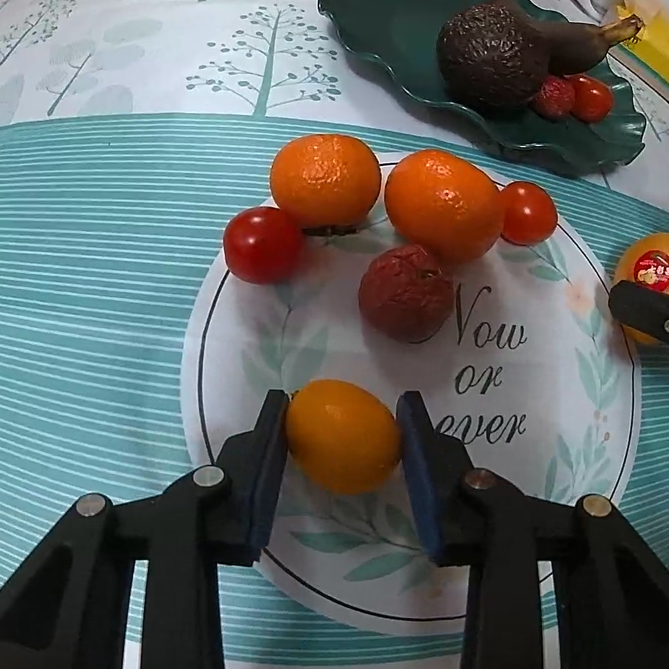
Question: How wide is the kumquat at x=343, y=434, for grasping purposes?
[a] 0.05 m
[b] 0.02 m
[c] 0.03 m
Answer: c

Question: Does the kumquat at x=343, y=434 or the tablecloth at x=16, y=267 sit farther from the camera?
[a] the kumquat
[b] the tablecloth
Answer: b

